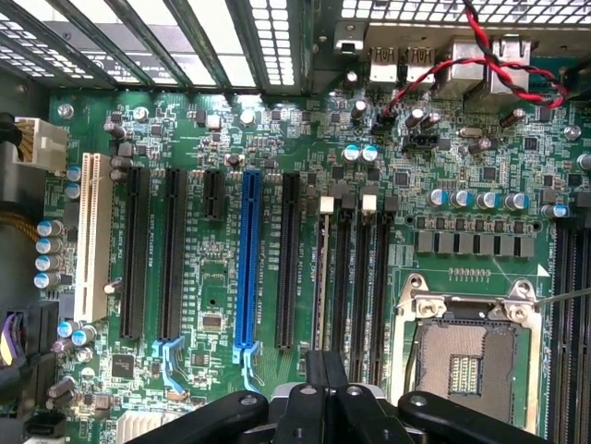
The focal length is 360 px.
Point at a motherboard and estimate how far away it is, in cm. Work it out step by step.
Location: (236, 235)
Endpoints: (44, 267), (567, 256)
Span in pixels = √((567 - 44)² + (267 - 256)²) = 523 px
Actual span ≈ 27.0 cm
Distance from the camera = focal length · actual span / span in pixels = 360 · 27.0 / 523 = 18.6 cm
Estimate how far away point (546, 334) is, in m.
0.19
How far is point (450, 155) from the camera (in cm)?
19.1
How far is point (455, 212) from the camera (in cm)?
19.1
